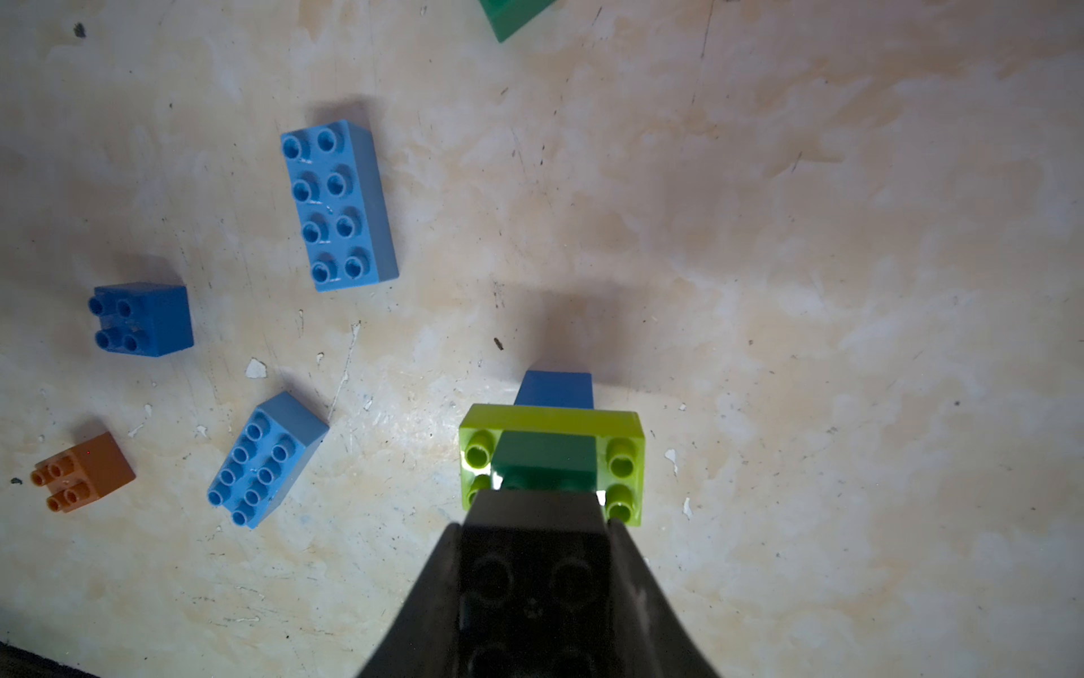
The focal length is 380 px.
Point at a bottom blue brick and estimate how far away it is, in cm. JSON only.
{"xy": [553, 387], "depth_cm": 17.1}
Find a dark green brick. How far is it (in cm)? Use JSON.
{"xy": [542, 455], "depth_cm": 11.7}
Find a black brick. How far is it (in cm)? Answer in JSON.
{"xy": [530, 563], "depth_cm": 7.8}
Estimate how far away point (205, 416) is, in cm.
21.9
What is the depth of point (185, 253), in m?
0.20
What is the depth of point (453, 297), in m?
0.18
